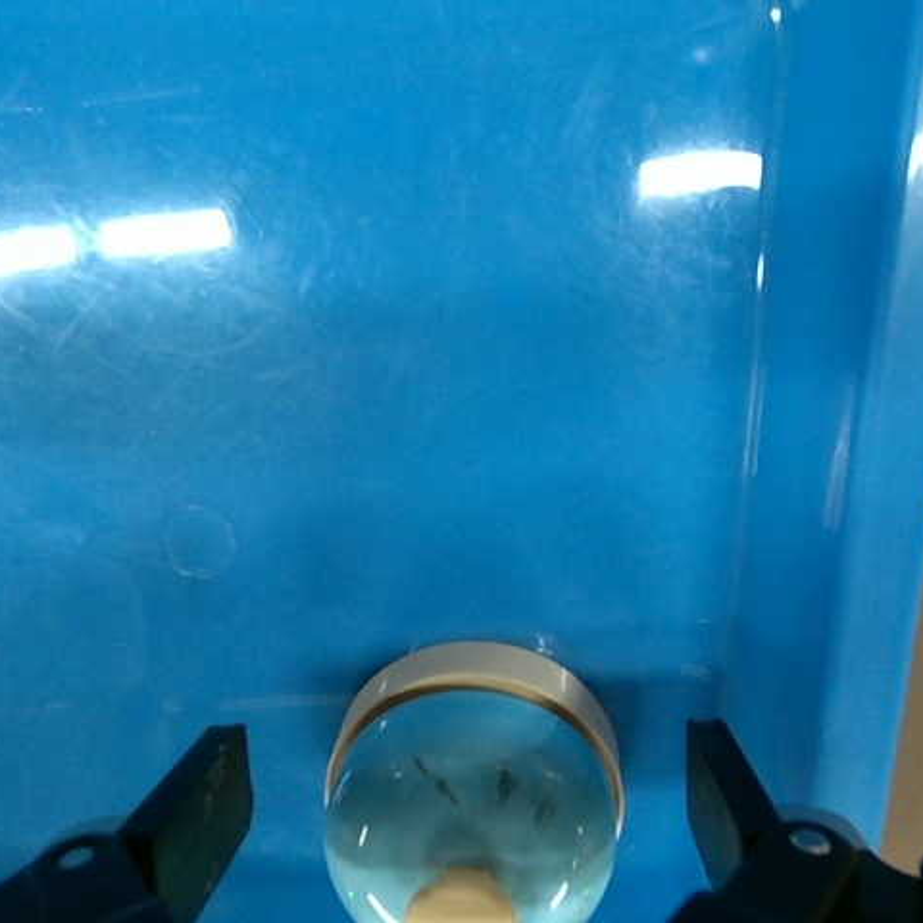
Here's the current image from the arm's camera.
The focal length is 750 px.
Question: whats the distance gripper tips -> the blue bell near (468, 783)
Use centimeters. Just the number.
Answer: 3.1

